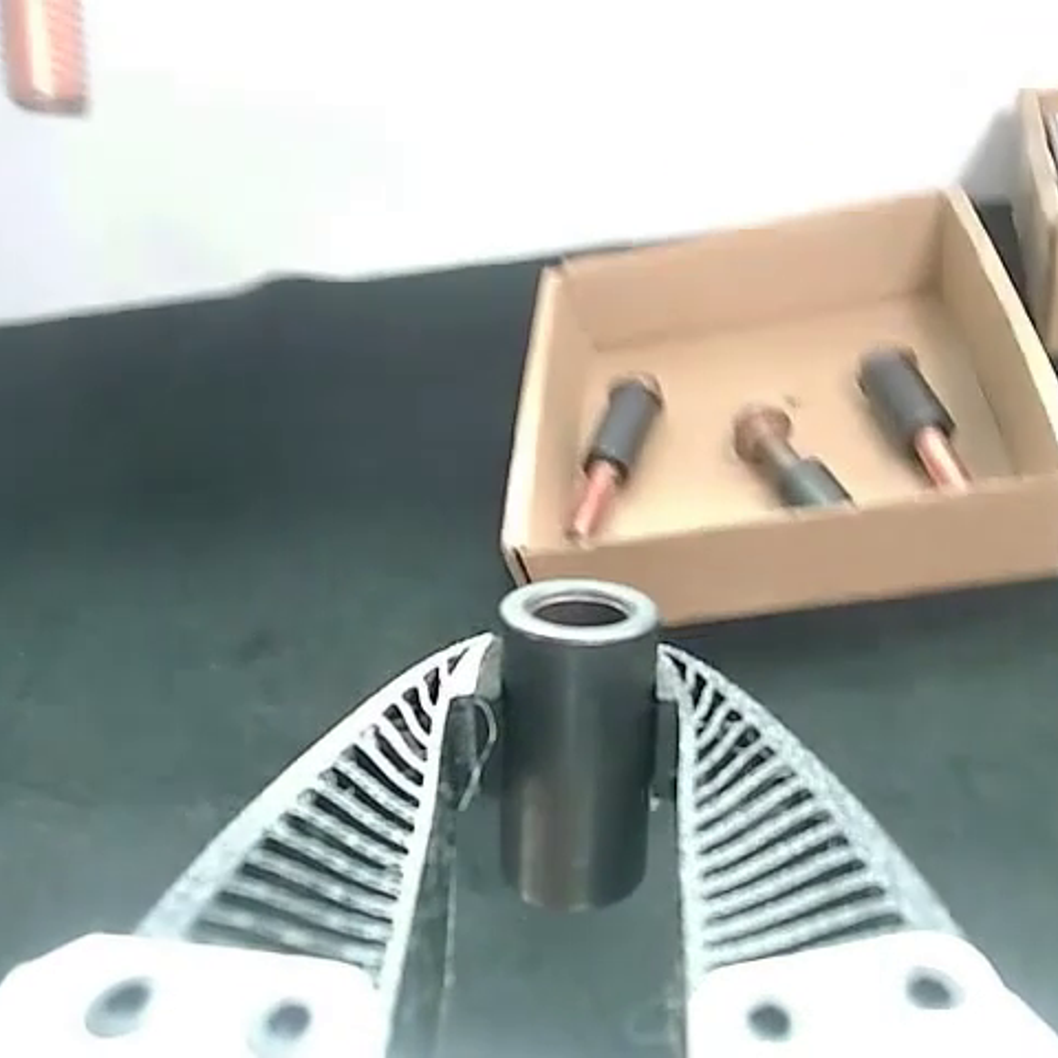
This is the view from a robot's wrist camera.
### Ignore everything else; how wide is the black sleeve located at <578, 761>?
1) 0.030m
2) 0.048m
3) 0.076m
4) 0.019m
4

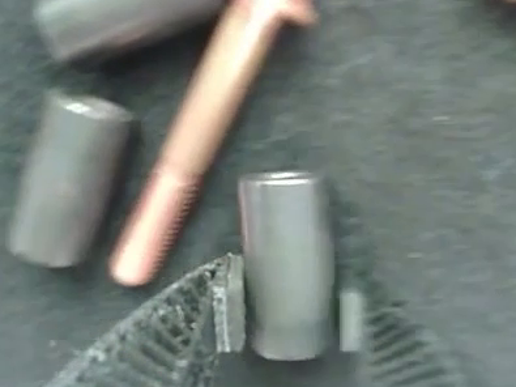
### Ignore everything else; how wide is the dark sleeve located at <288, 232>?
0.018m

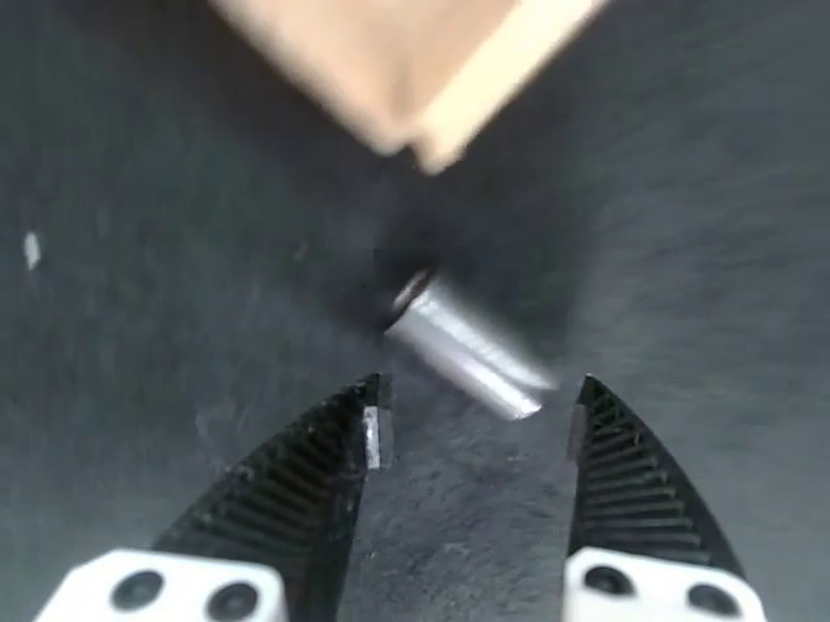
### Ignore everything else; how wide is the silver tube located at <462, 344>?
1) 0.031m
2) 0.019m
2

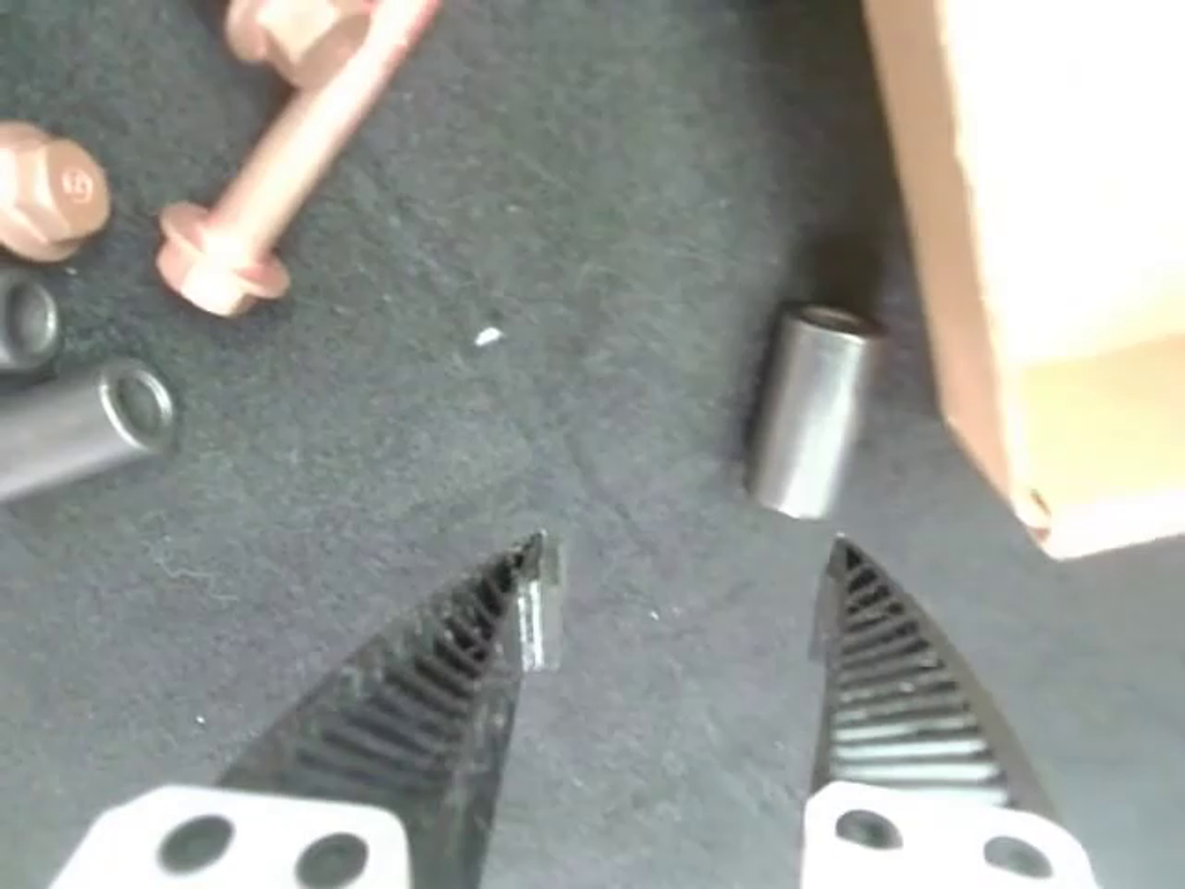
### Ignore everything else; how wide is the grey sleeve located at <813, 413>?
0.020m

